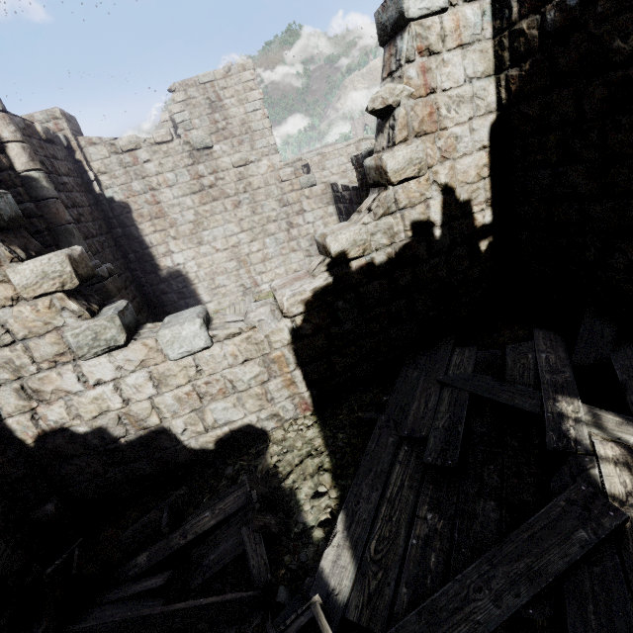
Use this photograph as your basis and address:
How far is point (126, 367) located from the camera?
4.61 meters

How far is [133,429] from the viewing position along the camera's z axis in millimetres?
4918

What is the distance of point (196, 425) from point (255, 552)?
226 centimetres

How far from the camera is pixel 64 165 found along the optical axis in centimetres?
1001

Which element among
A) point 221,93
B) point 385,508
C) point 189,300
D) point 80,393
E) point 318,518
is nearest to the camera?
point 385,508

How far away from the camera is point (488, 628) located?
7.60ft

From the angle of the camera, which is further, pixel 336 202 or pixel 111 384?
pixel 336 202

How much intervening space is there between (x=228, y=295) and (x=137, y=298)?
11.5 ft

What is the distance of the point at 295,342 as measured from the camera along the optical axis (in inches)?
205

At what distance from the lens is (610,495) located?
283 cm

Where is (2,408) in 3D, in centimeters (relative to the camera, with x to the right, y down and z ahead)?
(-432, 127, 436)

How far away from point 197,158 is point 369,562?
1326 cm

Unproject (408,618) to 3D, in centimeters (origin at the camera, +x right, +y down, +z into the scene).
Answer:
(74, 242, 253)

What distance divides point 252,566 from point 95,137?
13718mm

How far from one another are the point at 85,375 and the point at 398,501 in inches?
176

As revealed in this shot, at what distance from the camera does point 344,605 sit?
2812 mm

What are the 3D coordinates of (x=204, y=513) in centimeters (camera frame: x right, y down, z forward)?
(-142, 250, 401)

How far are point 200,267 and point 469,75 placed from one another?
440 inches

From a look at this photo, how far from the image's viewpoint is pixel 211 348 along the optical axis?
15.9 ft

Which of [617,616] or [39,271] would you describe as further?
[39,271]

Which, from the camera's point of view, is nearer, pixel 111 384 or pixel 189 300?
pixel 111 384

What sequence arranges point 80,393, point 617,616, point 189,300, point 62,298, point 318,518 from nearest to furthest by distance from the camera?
point 617,616 < point 318,518 < point 62,298 < point 80,393 < point 189,300

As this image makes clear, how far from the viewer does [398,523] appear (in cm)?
328
